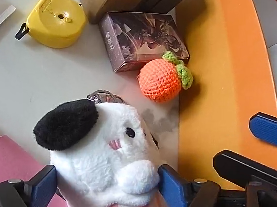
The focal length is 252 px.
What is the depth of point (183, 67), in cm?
21.7
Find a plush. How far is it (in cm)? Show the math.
Location: (105, 151)
Opposite edges: (62, 195), (159, 152)
Size in the image = √((159 − 62)² + (195 − 152)²) = 106 px
True size ≈ 6.1 cm
Distance from the camera = focal length × true size ÷ size in the image = 252 × 6.1 ÷ 106 = 14.5 cm
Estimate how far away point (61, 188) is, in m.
0.133
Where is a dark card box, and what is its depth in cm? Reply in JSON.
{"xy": [142, 40], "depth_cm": 23.7}
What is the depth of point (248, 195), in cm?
8.0
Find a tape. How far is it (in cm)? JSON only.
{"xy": [54, 22], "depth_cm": 20.6}
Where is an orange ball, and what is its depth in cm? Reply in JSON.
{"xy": [163, 83], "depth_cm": 21.6}
